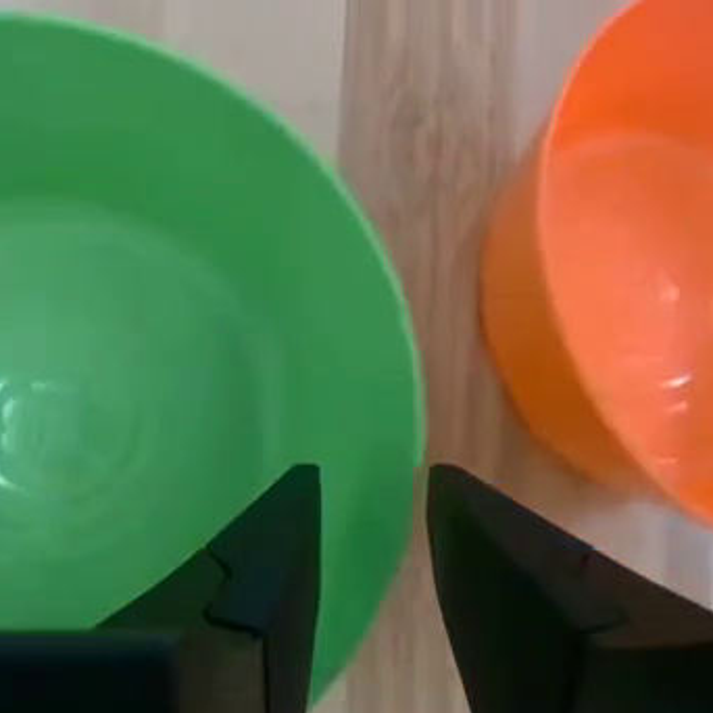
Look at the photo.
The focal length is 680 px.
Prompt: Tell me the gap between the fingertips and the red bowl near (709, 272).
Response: 128 mm

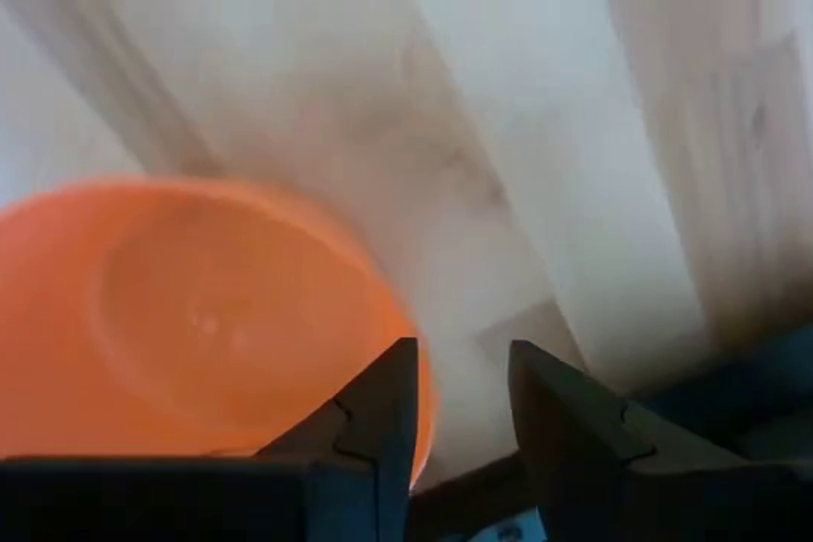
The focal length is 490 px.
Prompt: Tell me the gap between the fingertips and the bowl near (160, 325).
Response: 110 mm

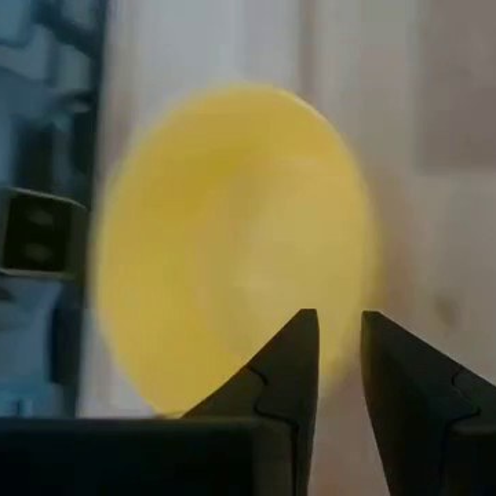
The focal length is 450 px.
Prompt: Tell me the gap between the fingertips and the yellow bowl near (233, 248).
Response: 97 mm

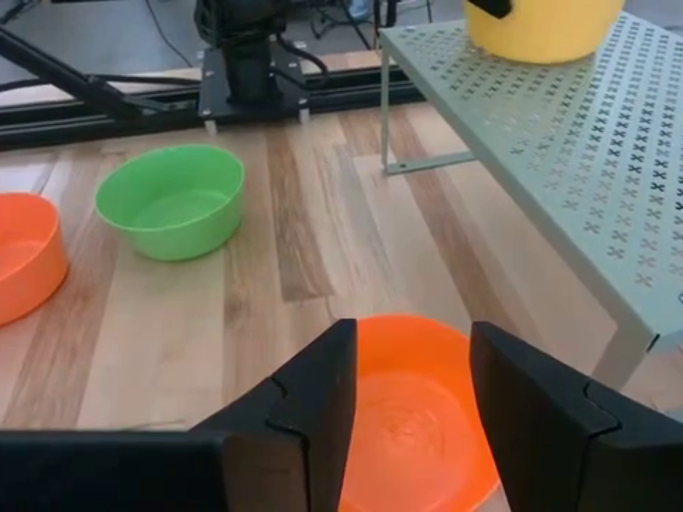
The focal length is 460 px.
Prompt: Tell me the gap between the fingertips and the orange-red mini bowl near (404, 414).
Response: 188 mm

